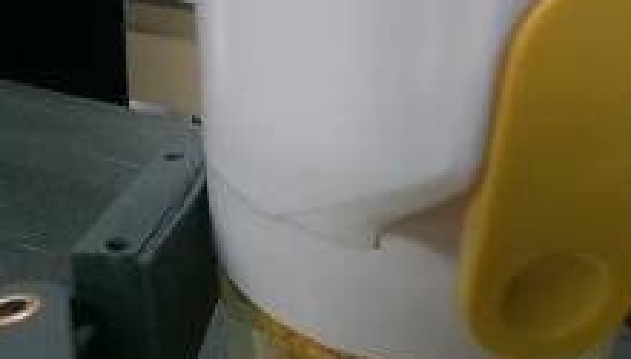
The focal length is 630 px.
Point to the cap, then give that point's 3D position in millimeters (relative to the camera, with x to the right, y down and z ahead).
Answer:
(437, 311), at (13, 14, 66)

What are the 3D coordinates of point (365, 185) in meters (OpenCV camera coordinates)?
(0.005, 0.000, 0.061)

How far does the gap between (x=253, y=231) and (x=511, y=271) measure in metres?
0.029

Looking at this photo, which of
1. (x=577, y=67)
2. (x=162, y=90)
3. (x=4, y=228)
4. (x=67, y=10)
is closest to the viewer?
(x=577, y=67)

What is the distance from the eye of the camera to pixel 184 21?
1.720 metres

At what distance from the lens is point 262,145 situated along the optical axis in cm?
6.6

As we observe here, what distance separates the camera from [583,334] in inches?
2.67

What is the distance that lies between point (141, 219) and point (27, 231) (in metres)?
0.183

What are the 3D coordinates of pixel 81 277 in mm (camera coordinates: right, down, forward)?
(-27, 11, 75)

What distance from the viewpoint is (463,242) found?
0.200 feet

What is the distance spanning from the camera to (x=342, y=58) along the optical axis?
0.056 meters

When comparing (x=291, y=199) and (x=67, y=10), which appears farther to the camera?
(x=67, y=10)

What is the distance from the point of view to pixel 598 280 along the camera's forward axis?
0.213 feet

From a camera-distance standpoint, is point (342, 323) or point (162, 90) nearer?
point (342, 323)

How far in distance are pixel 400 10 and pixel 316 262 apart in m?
0.029

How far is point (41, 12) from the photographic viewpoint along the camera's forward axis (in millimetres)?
1379

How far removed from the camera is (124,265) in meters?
0.073
